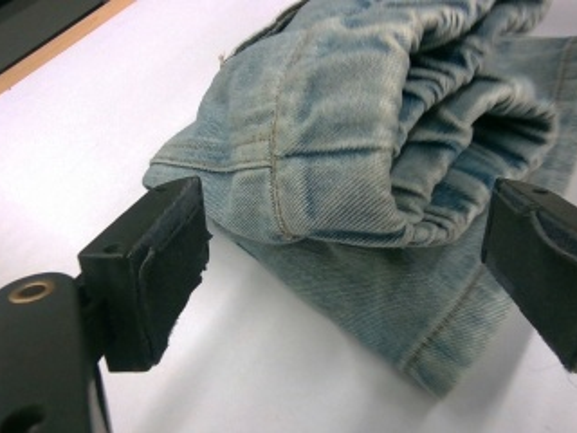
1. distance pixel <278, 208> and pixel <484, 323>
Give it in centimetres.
9.1 centimeters.
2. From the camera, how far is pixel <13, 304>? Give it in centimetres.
7.0 centimeters.
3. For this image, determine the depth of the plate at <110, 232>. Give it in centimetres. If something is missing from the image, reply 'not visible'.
not visible
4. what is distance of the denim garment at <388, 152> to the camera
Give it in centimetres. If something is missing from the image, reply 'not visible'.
11.4 centimeters.
